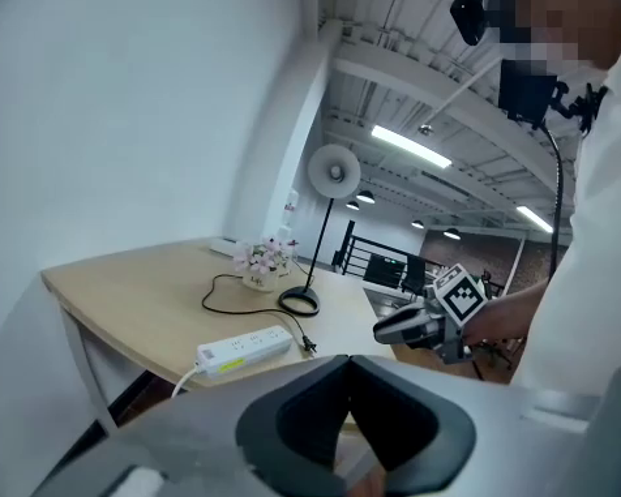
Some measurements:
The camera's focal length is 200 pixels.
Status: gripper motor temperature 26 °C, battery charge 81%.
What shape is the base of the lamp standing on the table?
The lamp's base is round, like a ring or disc.

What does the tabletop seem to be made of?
The tabletop seems to be made of light-coloured wood or a wood-look laminate.

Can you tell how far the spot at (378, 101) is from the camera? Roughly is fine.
2.2 meters

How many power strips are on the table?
One power strip.

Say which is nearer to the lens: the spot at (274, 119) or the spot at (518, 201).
The spot at (274, 119)

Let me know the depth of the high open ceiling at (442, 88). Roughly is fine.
1.3 meters

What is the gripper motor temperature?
26 °C

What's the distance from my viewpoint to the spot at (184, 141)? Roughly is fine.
0.8 meters

